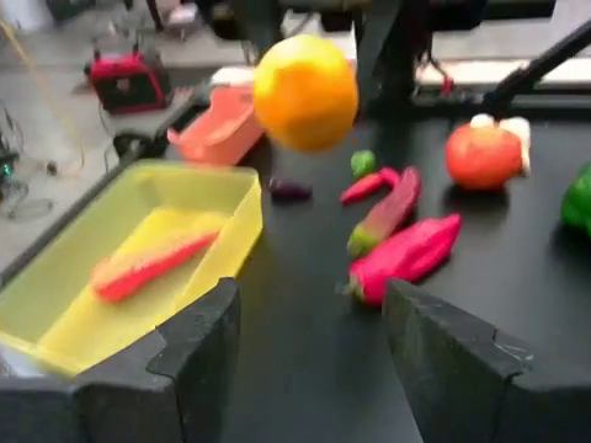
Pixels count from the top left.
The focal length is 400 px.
- Should a planner that only sees the left half of the picture be able to grasp the carrot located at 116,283? Answer in JSON.
- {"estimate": "yes"}
- If someone pokes the left side of the orange fruit located at 304,75 from the camera's perspective, does it slide farther or closer with respect to the carrot? Answer in JSON.
- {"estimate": "farther"}
- Measuring distance in pixels from the image's bottom edge, which of the orange fruit located at 304,75 or the carrot is closer? Answer in JSON.
- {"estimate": "the carrot"}
